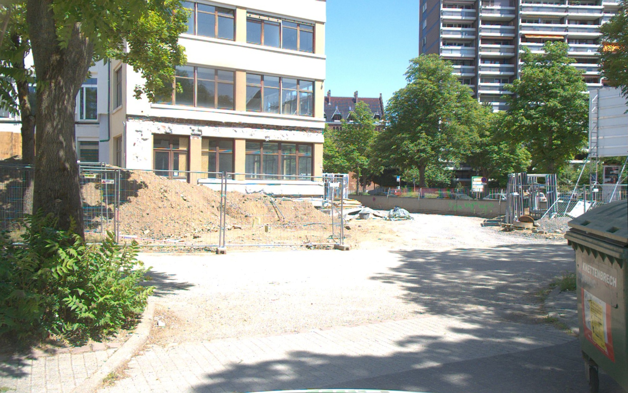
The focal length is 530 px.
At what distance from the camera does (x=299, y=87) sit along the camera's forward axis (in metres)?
36.5

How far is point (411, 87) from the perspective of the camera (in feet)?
146

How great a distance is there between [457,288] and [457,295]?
0.69 m

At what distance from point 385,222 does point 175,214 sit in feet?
44.0

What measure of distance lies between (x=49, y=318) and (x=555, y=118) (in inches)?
1443

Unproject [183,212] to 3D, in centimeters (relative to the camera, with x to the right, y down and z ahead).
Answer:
(-493, 66, 1912)

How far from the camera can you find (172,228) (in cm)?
1781

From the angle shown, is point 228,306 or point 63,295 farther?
point 228,306

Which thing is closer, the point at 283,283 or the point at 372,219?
the point at 283,283

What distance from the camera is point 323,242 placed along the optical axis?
16909 mm

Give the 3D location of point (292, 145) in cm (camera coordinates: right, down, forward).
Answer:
(-184, -320, 3705)

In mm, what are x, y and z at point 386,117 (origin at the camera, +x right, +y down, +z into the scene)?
(6457, -6916, 50548)

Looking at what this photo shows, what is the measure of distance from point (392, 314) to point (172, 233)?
12061 mm

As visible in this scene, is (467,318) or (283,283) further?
(283,283)

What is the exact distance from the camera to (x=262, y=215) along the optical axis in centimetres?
2325

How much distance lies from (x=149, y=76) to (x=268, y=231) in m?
6.72

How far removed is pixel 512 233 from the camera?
2198 cm

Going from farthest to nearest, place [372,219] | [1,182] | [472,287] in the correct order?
[372,219] > [1,182] > [472,287]

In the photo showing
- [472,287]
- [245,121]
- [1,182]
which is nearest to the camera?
[472,287]

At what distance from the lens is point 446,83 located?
45112mm

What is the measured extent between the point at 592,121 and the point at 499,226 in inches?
351

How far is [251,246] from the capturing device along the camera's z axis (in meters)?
14.9

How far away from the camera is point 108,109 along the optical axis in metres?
35.7
